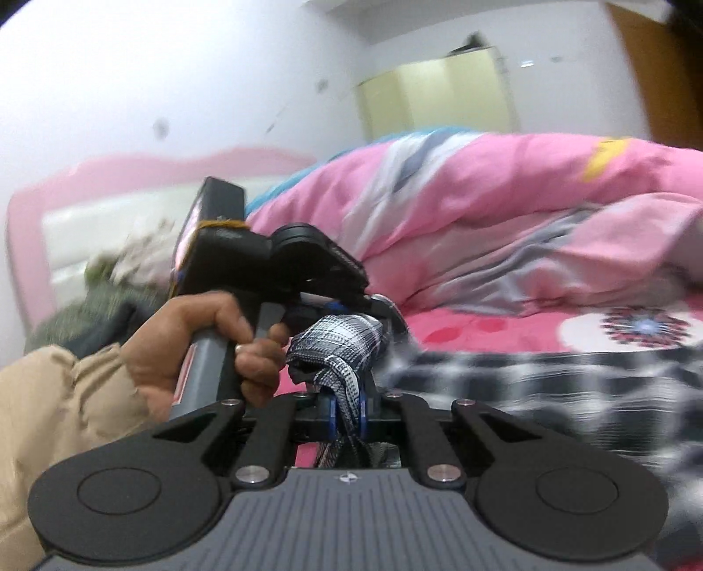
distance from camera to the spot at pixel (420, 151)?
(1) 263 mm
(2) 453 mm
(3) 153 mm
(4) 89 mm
2
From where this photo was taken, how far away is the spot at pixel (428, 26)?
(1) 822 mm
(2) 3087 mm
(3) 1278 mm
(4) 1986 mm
4
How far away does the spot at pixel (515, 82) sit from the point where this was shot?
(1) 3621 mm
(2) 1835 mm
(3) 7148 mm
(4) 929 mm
2
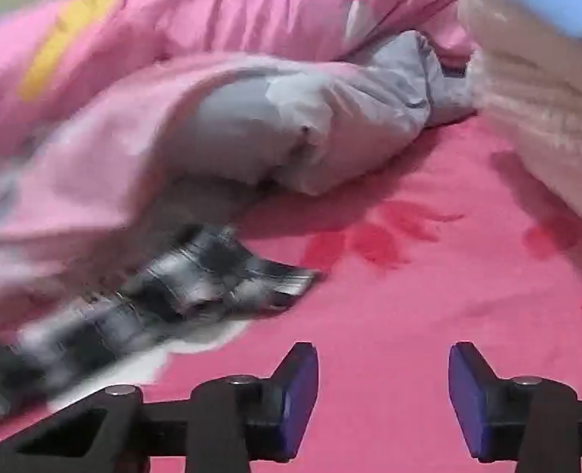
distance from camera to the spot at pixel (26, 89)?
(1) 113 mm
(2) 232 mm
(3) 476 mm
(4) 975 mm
3
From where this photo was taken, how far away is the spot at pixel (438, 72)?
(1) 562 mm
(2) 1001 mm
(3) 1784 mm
1
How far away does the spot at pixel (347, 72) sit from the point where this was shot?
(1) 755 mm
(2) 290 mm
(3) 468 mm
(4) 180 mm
3
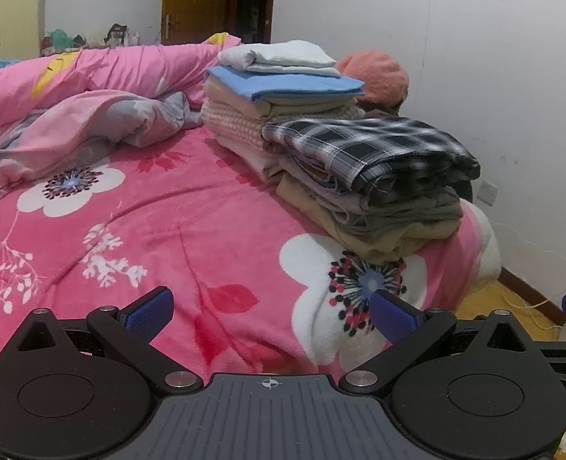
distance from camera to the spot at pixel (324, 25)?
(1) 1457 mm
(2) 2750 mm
1
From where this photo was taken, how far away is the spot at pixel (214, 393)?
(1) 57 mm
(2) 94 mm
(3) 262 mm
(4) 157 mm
1
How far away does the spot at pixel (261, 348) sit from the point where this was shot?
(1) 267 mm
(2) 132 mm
1
